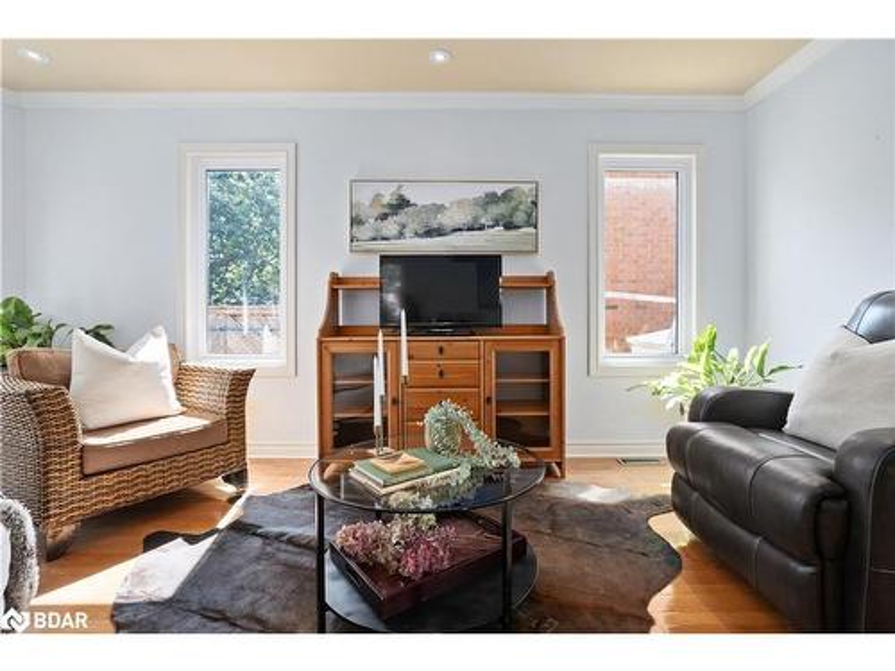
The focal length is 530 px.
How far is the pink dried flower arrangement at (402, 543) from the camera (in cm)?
162.5
